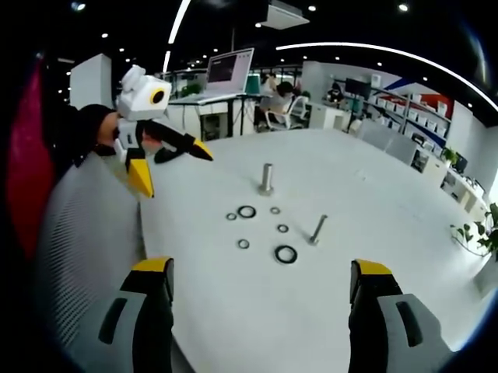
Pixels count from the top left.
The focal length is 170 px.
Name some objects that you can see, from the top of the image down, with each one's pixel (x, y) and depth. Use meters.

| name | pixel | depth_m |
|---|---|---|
| laptop | [227, 74] | 0.725 |
| black computer monitor | [352, 86] | 2.573 |
| white office chair | [297, 109] | 2.985 |
| white cabinet | [322, 116] | 2.814 |
| silver metal bolt | [265, 189] | 0.339 |
| silver metal bolt | [313, 240] | 0.244 |
| black rubber ring | [244, 244] | 0.238 |

